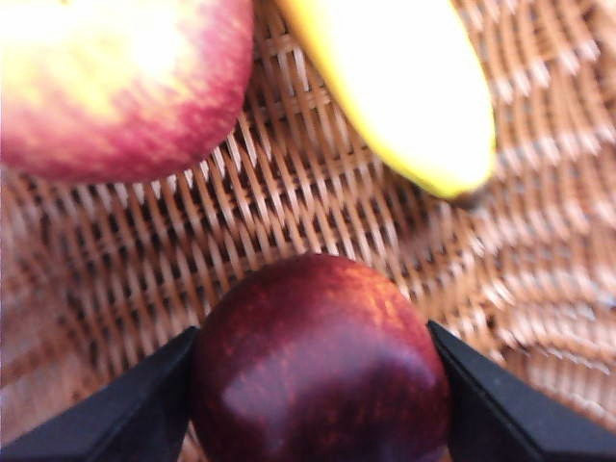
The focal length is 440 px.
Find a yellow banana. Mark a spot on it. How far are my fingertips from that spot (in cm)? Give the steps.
Where the fingertips would meet: at (318, 336), depth ≈ 12.3 cm
Yellow banana: at (395, 87), depth ≈ 10.7 cm
Ahead = object depth - fingertip depth = 10.7 - 12.3 = -1.6 cm
Right of the fingertips ≈ 1.8 cm
Down from the fingertips ≈ -6.5 cm
Straight-line distance = √(ahead² + right² + down²) = √((-1.6)² + 1.8² + (-6.5)²) = 6.9 cm
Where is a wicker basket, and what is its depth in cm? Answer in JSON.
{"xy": [290, 192], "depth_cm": 14.5}
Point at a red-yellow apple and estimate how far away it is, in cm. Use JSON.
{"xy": [116, 87], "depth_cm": 7.7}
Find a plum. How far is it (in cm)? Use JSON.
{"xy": [318, 361], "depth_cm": 8.5}
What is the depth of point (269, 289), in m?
0.101
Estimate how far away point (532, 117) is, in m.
0.120
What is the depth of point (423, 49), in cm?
10.5
